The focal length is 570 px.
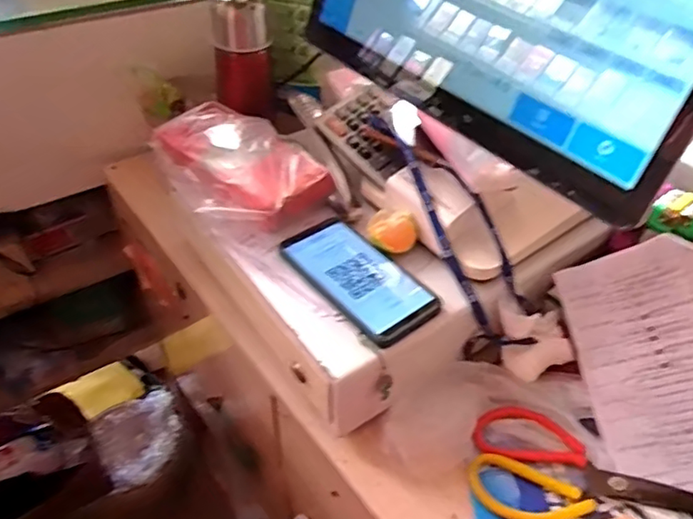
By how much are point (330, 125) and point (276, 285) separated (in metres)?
0.189

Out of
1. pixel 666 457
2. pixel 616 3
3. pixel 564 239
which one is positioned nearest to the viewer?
pixel 666 457

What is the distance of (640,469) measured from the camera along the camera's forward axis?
47.7 centimetres

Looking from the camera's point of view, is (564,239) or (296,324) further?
(564,239)

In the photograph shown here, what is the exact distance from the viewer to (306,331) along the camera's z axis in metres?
0.474

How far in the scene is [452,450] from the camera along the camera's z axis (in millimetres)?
483

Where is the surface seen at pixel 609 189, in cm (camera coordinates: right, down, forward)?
(17.3, -4.6, 37.1)

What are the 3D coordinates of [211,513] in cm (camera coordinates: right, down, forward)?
(-27.4, 51.9, 118.6)

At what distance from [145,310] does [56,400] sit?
222 mm

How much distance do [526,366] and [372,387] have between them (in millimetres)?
153

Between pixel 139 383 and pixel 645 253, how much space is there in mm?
1154

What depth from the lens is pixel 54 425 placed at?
107.1cm

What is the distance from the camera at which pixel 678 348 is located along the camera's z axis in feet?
1.558

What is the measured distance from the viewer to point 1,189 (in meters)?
0.774

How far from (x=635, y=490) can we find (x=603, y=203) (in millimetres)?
250

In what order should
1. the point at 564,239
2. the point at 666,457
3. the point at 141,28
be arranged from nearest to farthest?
the point at 666,457 → the point at 564,239 → the point at 141,28

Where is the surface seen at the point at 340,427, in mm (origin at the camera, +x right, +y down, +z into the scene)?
(-5, 142, 487)

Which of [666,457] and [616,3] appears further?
[616,3]

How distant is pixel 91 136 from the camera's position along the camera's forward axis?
78.3 cm

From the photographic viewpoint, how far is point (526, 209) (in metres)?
0.551

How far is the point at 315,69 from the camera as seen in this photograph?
678 mm

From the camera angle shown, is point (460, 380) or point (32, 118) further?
point (32, 118)

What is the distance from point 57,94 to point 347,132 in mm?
392
